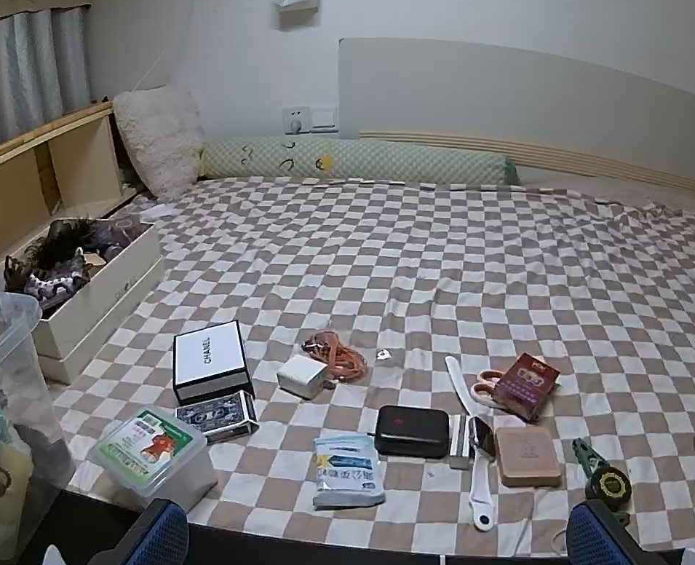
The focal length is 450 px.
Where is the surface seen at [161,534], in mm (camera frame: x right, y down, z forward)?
(-46, 58, 89)

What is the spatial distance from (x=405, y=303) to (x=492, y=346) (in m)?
0.149

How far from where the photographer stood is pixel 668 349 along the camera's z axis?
1.719ft

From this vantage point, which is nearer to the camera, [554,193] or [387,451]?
[387,451]

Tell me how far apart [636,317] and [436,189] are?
1.974 ft

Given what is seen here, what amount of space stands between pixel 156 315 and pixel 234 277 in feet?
0.496

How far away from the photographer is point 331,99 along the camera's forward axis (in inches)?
47.23

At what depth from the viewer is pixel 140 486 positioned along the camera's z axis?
0.317 m

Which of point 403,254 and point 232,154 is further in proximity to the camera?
point 232,154

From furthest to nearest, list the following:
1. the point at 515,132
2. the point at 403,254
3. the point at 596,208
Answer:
the point at 515,132 > the point at 596,208 > the point at 403,254

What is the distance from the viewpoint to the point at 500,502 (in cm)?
35.8

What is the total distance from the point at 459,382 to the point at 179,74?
1235 mm

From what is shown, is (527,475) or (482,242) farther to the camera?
(482,242)

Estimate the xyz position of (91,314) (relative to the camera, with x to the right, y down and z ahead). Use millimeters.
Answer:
(-372, 29, 580)

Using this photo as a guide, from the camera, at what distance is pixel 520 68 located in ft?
3.451

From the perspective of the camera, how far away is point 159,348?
599mm

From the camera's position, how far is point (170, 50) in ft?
3.881

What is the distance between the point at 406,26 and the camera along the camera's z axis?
1.064 m

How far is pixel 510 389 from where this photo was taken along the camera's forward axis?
457 mm

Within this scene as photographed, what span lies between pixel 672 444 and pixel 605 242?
536mm

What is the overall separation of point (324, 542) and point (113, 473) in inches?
7.80

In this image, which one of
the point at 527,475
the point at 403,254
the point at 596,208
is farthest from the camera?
the point at 596,208

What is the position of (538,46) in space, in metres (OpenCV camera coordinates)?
(0.483, -0.655, 1.011)
